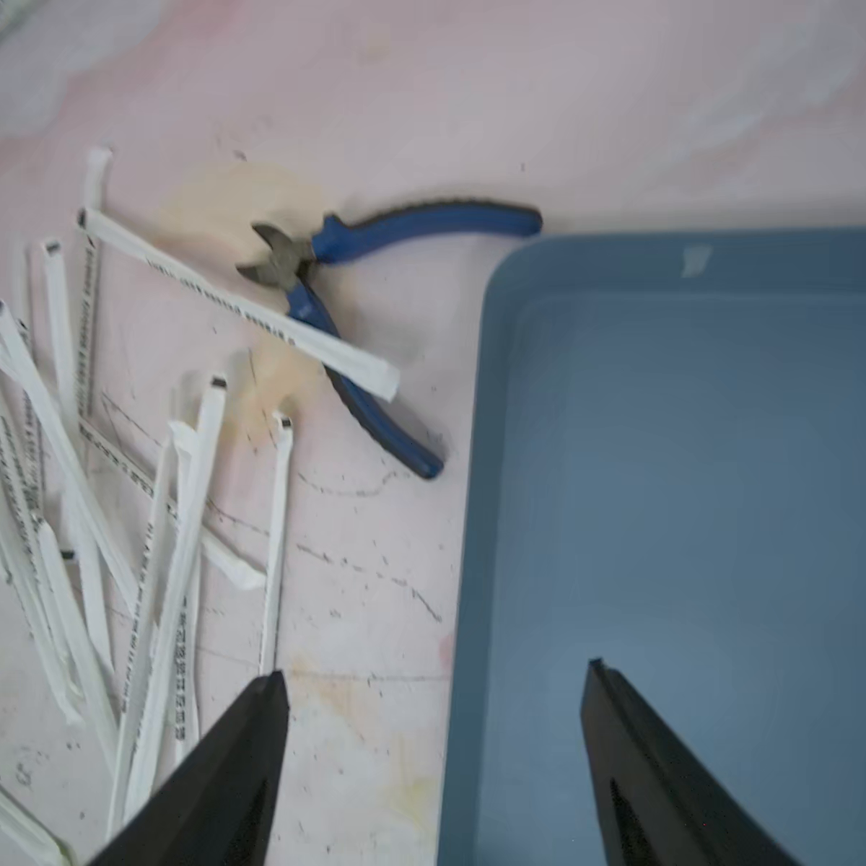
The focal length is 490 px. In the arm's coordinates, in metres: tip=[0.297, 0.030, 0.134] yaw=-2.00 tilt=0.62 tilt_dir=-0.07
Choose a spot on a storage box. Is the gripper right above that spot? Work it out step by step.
Storage box: at (793, 525)
Going straight down, the gripper lands at: (500, 584)
Error right in the picture: about 0.116 m
Error up in the picture: about 0.028 m
Picture right, in the arm's axes = (cos(yaw), sin(yaw)) = (cos(-2.00), sin(-2.00)) = (-0.416, -0.909)
Picture up, in the arm's axes = (-sin(yaw), cos(yaw)) = (0.909, -0.416)
Move = error right * picture right + error up * picture up = 0.116 * (-0.416, -0.909) + 0.028 * (0.909, -0.416) = (-0.023, -0.117) m
Target = tip + move = (0.297, 0.030) + (-0.023, -0.117) = (0.274, -0.087) m
Length of the move = sqrt((-0.023)^2 + (-0.117)^2) = 0.119 m
Lined up (within 0.02 m)? 0.119 >= 0.02, so no
